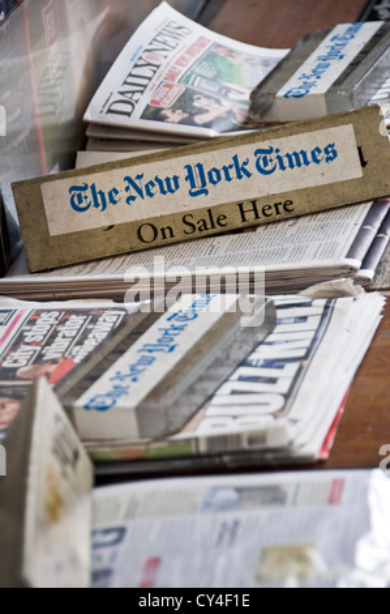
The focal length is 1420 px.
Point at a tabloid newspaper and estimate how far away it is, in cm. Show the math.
Location: (269, 395)
Opposite edges: (99, 470), (384, 303)
Apparent size = √((384 - 99)² + (470 - 303)²) = 330 px
Physical size ≈ 32.0 cm
Depth = focal length · physical size / apparent size = 1420 · 32.0 / 330 = 137.7 cm
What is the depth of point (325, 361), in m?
1.431
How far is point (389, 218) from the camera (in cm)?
176.3
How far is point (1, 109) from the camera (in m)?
1.785
